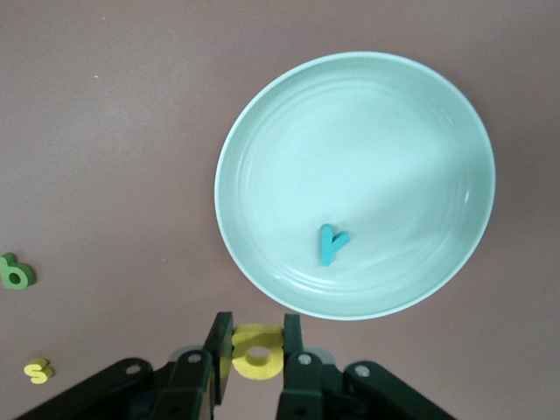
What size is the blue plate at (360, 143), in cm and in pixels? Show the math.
Physical size ≈ 19.6 cm
Edges: (255, 285), (454, 86)
Apparent size = √((454 - 255)² + (285 - 86)²) = 281 px
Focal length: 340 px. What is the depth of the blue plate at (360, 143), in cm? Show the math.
Depth = focal length · physical size / apparent size = 340 · 19.6 / 281 = 23.7 cm
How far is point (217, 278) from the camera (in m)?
0.297
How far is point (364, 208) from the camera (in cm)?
26.4
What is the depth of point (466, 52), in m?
0.230
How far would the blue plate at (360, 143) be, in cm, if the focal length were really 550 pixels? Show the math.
Depth = focal length · physical size / apparent size = 550 · 19.6 / 281 = 38.4 cm
